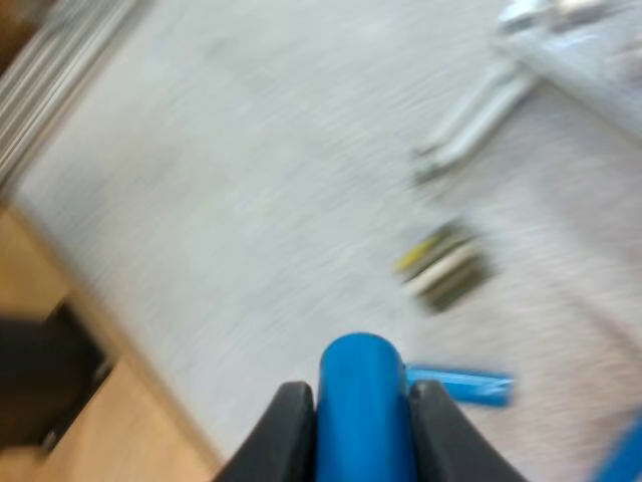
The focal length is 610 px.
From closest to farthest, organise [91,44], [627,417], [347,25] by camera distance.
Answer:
[627,417]
[347,25]
[91,44]

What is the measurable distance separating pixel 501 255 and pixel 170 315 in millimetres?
237

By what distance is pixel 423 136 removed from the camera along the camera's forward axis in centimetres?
39.4

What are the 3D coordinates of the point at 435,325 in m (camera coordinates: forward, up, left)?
(0.365, -0.045, -0.064)

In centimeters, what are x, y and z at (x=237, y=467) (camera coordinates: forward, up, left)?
(7.4, -2.6, 1.1)

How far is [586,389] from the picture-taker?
1.067 feet

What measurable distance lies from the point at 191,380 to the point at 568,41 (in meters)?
0.31

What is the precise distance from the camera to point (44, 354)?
429 millimetres

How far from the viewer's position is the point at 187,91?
1.597 ft

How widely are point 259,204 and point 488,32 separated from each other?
189 millimetres

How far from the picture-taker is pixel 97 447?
1.463 feet

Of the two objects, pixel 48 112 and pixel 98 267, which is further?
pixel 48 112

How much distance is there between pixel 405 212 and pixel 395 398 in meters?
0.29

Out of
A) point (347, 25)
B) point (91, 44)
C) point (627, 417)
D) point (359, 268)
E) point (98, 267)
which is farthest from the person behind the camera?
point (91, 44)

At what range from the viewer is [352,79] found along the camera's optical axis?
0.42m

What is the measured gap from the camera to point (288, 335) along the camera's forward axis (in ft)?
1.32

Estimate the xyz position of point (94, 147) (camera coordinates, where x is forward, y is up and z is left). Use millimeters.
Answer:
(516, 87, 196)

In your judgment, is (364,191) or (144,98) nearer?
(364,191)

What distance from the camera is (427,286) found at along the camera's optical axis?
1.105ft

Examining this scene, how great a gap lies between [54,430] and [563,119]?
0.41m

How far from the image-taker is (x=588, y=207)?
1.129 feet

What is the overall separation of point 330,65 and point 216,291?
0.18 metres

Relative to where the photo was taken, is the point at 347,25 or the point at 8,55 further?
the point at 8,55
